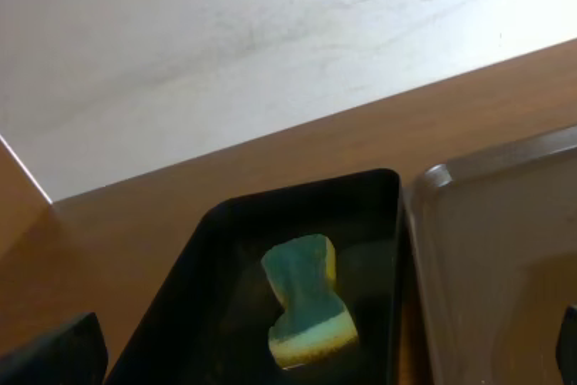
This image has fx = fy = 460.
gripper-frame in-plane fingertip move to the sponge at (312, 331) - 0.6 inches left and 5.6 inches down
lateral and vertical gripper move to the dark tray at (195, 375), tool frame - 3.9 inches left and 7.9 inches down
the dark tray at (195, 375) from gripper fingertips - 10.7 inches
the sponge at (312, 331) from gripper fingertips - 7.9 inches
